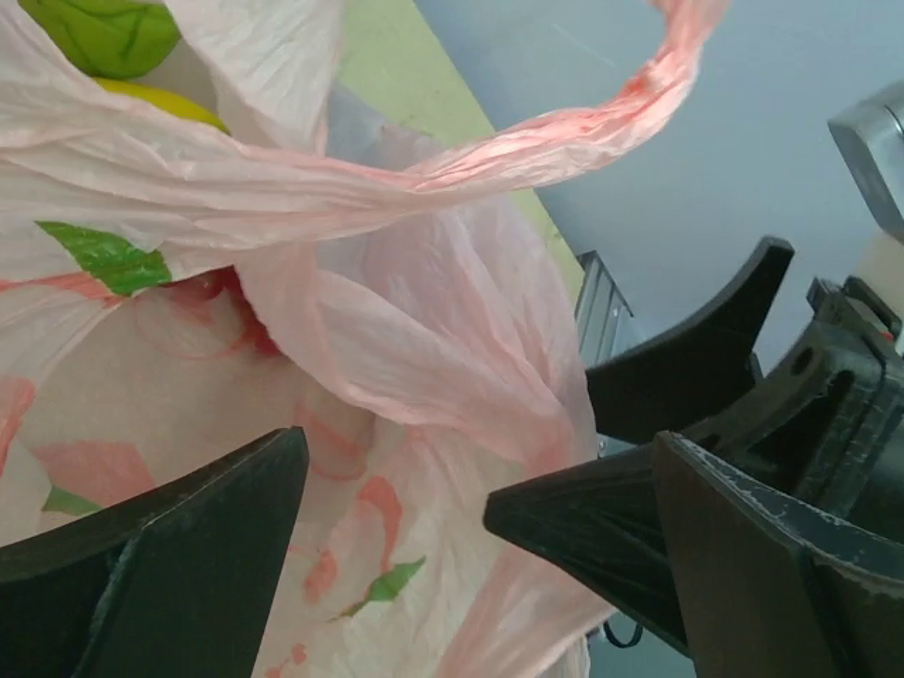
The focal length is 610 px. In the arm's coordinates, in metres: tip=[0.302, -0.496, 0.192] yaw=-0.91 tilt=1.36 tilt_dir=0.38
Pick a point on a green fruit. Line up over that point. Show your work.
Green fruit: at (106, 27)
Spot straight below the gripper: (150, 497)
Offset right in the image ≈ -0.067 m
Offset up in the image ≈ 0.183 m
Image right, in the arm's axes = (cos(yaw), sin(yaw)) = (cos(-0.91), sin(-0.91)) = (0.614, -0.790)
Image up, in the arm's axes = (-sin(yaw), cos(yaw)) = (0.790, 0.614)
Move = offset right × image right + offset up × image up = -0.067 × (0.614, -0.790) + 0.183 × (0.790, 0.614) = (0.103, 0.165) m
New position = tip + move = (0.302, -0.496) + (0.103, 0.165) = (0.405, -0.331) m
Distance to move = √(0.103² + 0.165²) = 0.195 m
Already lined up (within 0.02 m)? 0.195 ≥ 0.02, so no
